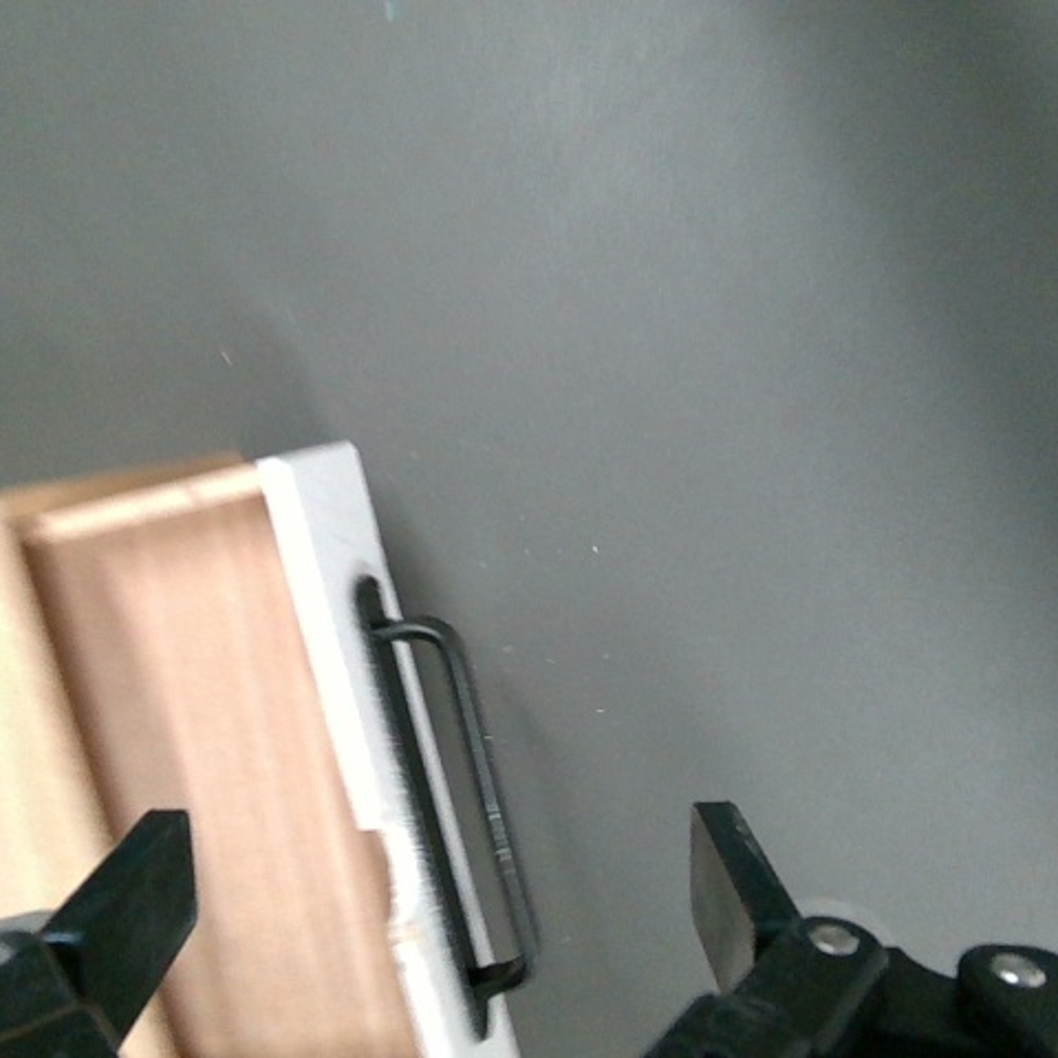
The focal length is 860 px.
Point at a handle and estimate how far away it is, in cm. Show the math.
Pixel: (490, 979)
Endpoints: (409, 618), (509, 988)
Apparent span = sqrt((509 - 409)^2 + (988 - 618)^2) = 383 px
Physical span: about 16.3 cm
Distance from the camera = focal length * physical span / apparent span = 860 * 16.3 / 383 = 36.6 cm
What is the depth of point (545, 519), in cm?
47.6
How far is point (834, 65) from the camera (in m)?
0.415
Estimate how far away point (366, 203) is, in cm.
46.3
